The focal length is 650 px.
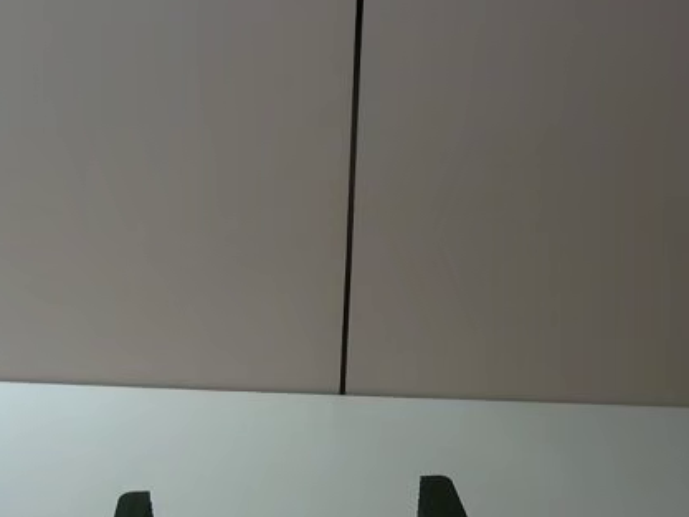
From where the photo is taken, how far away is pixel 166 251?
1.568 feet

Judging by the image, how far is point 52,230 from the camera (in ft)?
1.54

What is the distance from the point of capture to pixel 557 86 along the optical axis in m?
0.43

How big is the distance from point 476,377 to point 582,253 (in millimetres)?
125

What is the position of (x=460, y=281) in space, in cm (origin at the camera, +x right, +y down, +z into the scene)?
(8.3, 1.8, 48.8)

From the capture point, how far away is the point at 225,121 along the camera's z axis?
436mm

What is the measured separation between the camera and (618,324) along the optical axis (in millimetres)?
504

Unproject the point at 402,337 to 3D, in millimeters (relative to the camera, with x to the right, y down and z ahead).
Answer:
(44, 62, 510)

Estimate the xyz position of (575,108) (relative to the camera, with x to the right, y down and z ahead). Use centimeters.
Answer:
(14.3, -9.3, 43.3)

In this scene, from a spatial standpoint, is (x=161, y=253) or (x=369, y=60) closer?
(x=369, y=60)

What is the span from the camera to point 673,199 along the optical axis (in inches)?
18.10

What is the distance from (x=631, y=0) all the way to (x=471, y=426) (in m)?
0.30

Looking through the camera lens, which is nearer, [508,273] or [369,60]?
[369,60]

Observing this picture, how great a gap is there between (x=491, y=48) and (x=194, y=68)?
18.5 cm

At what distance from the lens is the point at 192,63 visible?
42.0cm

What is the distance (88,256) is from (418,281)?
0.818 ft

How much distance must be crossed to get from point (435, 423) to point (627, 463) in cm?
13.6

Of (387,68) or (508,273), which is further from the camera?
(508,273)

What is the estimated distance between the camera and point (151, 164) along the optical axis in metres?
0.45

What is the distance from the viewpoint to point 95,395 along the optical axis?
0.51 meters

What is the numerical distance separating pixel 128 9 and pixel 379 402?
13.21 inches
